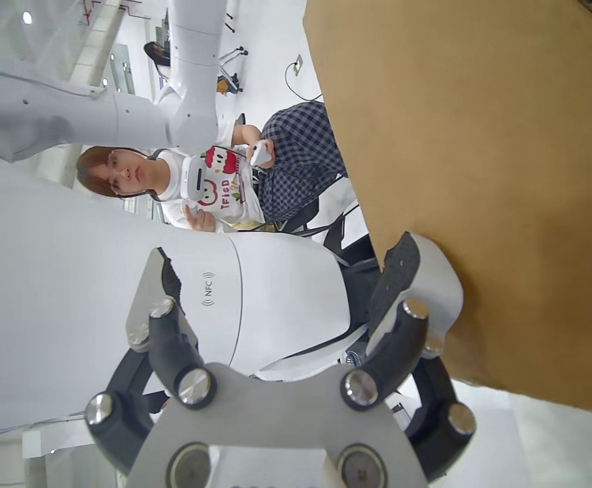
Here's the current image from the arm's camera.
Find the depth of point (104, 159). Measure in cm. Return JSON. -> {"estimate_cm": 65.0}
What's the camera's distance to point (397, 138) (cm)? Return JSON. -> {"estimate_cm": 10.8}
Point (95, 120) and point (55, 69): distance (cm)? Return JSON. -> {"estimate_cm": 594.8}
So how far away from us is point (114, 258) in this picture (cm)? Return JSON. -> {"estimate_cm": 21.4}
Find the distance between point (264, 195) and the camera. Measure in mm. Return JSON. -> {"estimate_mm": 884}
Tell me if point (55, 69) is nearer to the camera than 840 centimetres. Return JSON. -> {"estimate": true}
